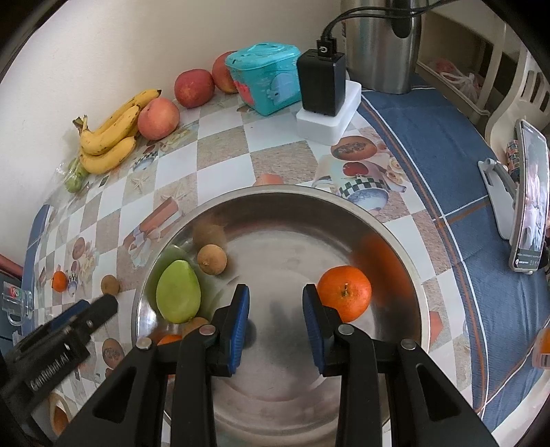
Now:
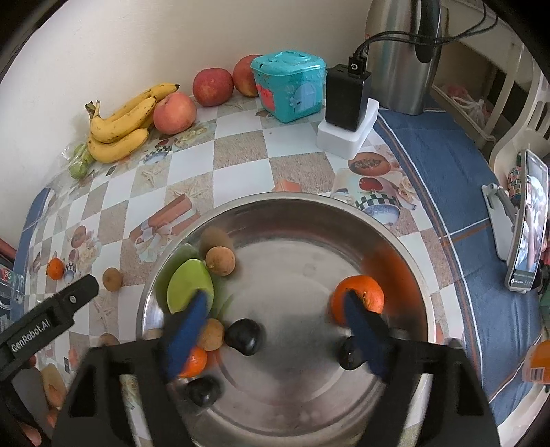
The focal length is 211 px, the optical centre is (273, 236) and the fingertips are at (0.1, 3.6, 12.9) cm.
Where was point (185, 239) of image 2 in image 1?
[170, 241]
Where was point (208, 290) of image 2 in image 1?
[192, 290]
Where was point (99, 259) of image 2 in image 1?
[98, 268]
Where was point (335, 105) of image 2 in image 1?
[310, 91]
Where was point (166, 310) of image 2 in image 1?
[157, 312]
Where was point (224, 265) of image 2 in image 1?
[216, 263]
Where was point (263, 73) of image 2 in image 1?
[236, 68]
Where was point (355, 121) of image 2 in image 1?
[333, 106]
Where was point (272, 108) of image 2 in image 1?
[251, 102]
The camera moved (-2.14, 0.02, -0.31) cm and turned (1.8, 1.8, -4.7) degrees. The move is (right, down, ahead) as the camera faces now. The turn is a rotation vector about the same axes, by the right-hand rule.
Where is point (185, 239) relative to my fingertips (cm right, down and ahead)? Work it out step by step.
Match in image 1: (170, 241)
Lens distortion: too large to triangulate
Depth ≈ 16.9 cm
Right of the camera ≈ -7.5 cm
Down from the camera ≈ 0.2 cm
From the fingertips = (right, down, depth) − fingertips = (-7.5, 0.2, 16.9) − (0.1, 3.6, 12.9) = (-7.6, -3.4, 4.0) cm
Between the fingers? no
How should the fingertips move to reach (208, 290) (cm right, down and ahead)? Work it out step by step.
Match in image 1: (192, 290)
Lens distortion: too large to triangulate
Depth ≈ 15.8 cm
Right of the camera ≈ -5.2 cm
Down from the camera ≈ 4.3 cm
From the fingertips = (right, down, depth) − fingertips = (-5.2, 4.3, 15.8) − (0.1, 3.6, 12.9) = (-5.3, 0.7, 2.9) cm
Between the fingers? no
